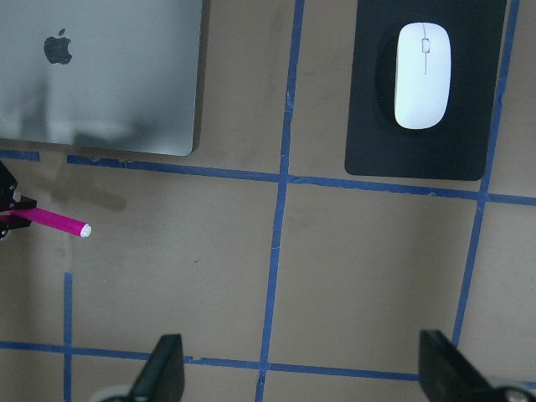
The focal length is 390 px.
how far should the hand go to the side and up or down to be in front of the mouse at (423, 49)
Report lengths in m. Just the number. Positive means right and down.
[0.151, -0.190]
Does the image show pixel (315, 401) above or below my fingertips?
below
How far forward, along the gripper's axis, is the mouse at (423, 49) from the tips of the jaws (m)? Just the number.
0.278
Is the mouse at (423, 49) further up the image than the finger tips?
yes
